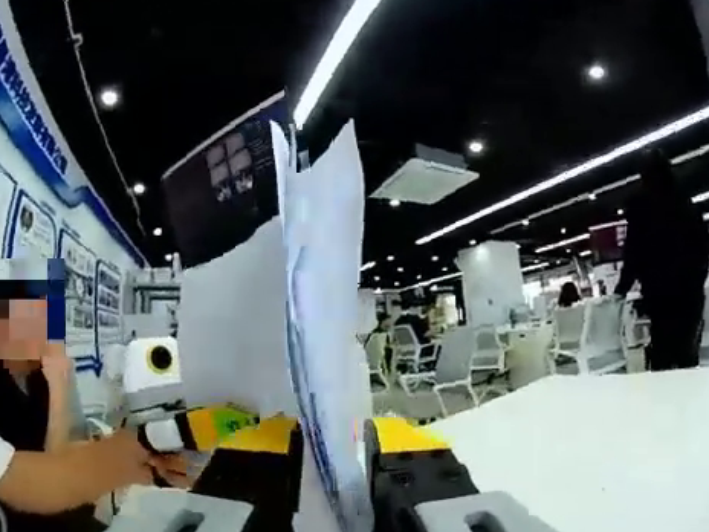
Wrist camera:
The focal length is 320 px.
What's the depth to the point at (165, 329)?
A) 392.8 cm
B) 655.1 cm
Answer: A
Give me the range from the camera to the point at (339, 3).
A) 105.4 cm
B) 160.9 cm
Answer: B
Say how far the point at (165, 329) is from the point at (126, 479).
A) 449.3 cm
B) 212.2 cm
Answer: A
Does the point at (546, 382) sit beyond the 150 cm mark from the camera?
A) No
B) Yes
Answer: A
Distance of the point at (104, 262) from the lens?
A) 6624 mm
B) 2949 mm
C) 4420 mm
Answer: B
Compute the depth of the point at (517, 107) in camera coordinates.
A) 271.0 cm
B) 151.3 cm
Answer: A
